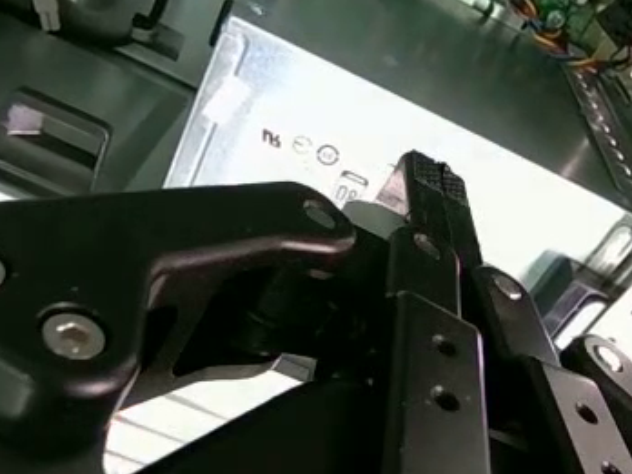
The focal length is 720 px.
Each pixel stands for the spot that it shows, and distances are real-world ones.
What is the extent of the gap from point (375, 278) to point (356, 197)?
10.6 centimetres

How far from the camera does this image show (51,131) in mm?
227

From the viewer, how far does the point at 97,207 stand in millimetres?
93

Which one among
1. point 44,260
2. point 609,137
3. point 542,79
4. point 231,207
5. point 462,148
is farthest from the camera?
point 542,79

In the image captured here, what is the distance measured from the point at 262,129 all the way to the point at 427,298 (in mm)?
117

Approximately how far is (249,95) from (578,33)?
18.4 cm

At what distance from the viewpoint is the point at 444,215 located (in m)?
0.143

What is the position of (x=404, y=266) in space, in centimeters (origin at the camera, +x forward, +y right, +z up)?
(11.3, 1.4, -0.5)

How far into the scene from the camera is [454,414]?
80mm

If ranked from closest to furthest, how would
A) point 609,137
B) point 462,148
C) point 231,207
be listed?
point 231,207
point 462,148
point 609,137

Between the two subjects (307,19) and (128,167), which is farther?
(128,167)

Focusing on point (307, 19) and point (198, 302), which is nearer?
point (198, 302)

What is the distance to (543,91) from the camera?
269mm

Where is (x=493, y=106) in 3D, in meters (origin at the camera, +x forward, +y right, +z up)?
(0.230, 0.058, 0.043)

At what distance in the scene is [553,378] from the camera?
0.312 feet

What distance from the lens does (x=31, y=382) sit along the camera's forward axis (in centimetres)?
6.8

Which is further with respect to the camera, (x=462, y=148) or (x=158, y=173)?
(x=158, y=173)

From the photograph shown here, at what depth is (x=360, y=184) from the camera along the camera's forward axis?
0.217m

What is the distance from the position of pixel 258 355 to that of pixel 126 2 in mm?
283

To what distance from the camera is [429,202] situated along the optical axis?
145 mm

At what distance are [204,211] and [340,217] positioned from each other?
0.081 feet

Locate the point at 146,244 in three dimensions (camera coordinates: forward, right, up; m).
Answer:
(0.091, -0.021, -0.001)
